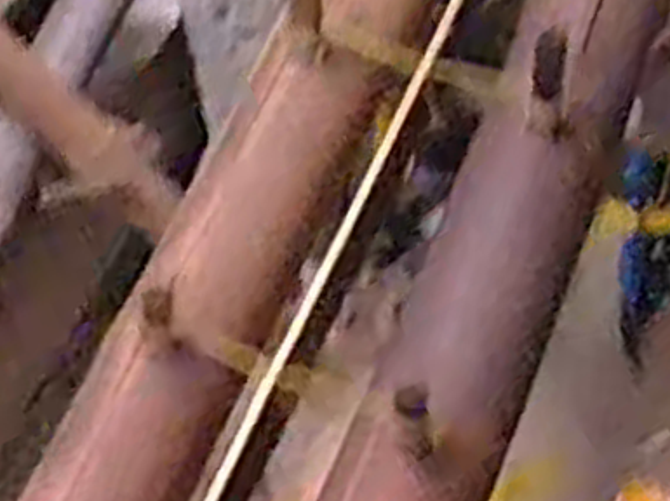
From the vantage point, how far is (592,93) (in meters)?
0.684

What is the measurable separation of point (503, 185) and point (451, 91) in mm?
55

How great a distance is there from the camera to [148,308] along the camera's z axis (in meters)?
0.591

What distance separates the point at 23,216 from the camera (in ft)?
4.103

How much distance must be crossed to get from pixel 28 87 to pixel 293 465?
2.444 feet

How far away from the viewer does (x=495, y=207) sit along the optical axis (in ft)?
2.152

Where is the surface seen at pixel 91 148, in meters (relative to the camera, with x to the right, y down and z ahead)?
(-0.232, -0.097, 1.260)

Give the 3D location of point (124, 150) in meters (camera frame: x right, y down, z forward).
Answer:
(-0.202, -0.096, 1.271)

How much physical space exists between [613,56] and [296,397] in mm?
271

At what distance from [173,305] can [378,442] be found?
11.3 centimetres

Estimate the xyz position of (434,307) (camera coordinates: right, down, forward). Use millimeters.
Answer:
(48, 27, 634)

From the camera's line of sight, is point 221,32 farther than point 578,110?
Yes

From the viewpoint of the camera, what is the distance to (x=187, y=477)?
1.913 feet

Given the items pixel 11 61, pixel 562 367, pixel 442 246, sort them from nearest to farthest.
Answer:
1. pixel 442 246
2. pixel 11 61
3. pixel 562 367

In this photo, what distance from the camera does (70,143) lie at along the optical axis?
125.5cm

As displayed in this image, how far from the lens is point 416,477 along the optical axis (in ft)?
1.872

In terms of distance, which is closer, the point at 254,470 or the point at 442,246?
the point at 254,470

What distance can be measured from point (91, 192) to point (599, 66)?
68.7cm

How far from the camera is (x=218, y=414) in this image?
1.929 feet

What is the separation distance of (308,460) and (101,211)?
29.69 inches

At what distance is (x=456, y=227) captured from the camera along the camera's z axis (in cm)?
65.3

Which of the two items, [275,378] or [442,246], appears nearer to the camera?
[275,378]

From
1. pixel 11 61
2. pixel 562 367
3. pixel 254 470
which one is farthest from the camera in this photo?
pixel 562 367
